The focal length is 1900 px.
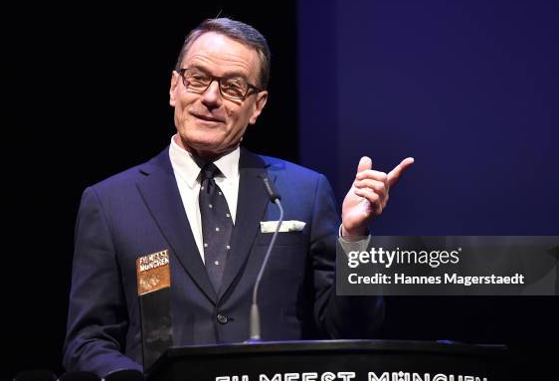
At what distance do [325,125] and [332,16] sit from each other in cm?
46

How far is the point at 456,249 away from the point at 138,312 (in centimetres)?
91

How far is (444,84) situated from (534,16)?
44cm

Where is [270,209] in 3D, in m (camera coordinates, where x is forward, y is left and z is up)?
(5.68, 0.03, -0.06)

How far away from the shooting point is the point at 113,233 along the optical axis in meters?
5.50

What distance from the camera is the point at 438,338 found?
654 cm

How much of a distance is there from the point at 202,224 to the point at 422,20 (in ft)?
6.72

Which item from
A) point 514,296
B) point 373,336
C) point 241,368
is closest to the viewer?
point 241,368

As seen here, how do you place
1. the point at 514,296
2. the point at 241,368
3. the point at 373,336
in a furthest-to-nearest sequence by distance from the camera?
the point at 514,296 → the point at 373,336 → the point at 241,368

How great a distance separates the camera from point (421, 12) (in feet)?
24.1

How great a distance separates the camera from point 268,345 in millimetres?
3749

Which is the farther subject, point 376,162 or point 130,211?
point 376,162

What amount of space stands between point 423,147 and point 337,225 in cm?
142

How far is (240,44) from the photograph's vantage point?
5841 millimetres

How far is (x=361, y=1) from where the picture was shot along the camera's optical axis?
744 centimetres

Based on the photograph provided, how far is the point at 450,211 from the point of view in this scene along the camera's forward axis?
7124 mm

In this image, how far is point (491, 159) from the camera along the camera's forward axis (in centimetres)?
711

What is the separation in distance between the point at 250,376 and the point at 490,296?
2987 millimetres

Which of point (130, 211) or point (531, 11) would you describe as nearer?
point (130, 211)

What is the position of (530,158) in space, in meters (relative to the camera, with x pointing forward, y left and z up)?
(7.07, -0.93, 0.12)

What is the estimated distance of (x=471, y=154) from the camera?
281 inches

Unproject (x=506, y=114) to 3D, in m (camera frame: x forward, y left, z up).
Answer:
(7.14, -0.86, 0.28)

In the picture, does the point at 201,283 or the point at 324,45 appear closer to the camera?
the point at 201,283
